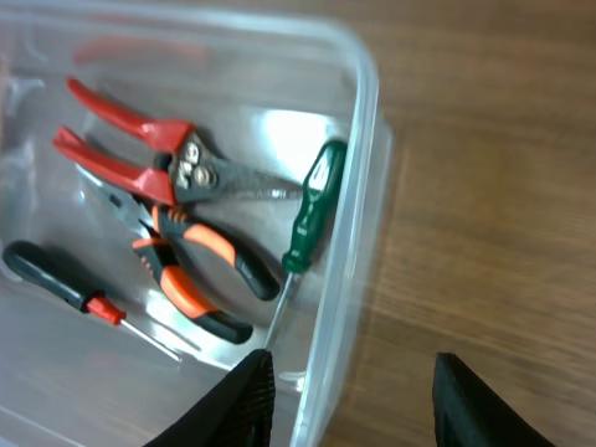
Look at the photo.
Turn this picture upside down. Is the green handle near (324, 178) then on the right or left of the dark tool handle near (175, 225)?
left
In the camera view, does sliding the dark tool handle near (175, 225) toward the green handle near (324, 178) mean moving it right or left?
right
